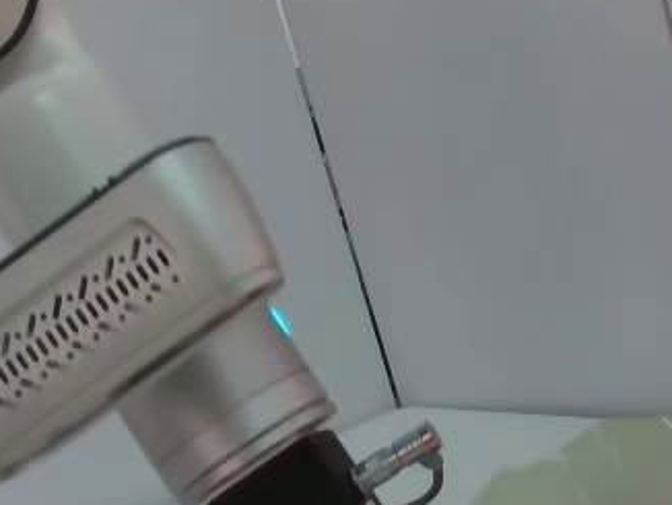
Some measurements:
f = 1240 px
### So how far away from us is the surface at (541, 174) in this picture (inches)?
The camera is 34.5 inches from the surface at (541, 174).

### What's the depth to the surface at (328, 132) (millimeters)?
1069 millimeters, roughly.

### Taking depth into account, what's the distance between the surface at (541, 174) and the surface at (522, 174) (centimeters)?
I get 1.8 centimeters.

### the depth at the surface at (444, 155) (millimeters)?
It's roughly 954 millimeters from the lens.

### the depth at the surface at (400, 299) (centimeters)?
It's roughly 106.1 centimeters from the lens.

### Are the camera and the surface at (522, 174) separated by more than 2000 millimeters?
No

